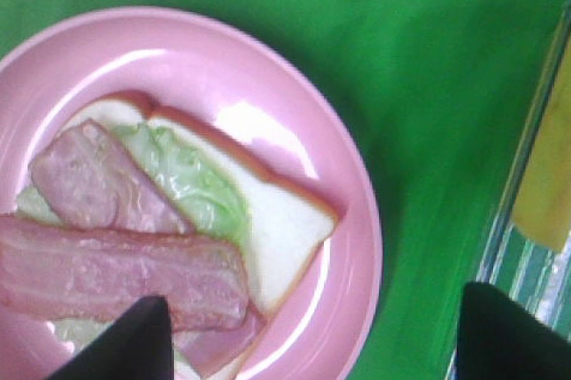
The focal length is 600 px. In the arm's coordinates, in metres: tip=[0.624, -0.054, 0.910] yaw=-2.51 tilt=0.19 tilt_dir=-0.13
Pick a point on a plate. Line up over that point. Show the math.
Plate: pixel (191, 61)
Where the gripper would land: (343, 168)
Gap right in the picture ≈ -0.074 m
Gap up in the picture ≈ 0.045 m
Picture right, in the arm's axes = (cos(yaw), sin(yaw)) = (cos(-2.51), sin(-2.51)) = (-0.807, -0.590)
Picture up, in the arm's axes = (-sin(yaw), cos(yaw)) = (0.590, -0.807)
Move = gap right · picture right + gap up · picture up = -0.074 · (-0.807, -0.590) + 0.045 · (0.590, -0.807) = (0.086, 0.007) m
Goal = tip + move = (0.624, -0.054) + (0.086, 0.007) = (0.710, -0.047) m
Length of the move = √(0.086² + 0.007²) = 0.086 m
Already lined up (within 0.02 m)? 0.086 ≥ 0.02, so no
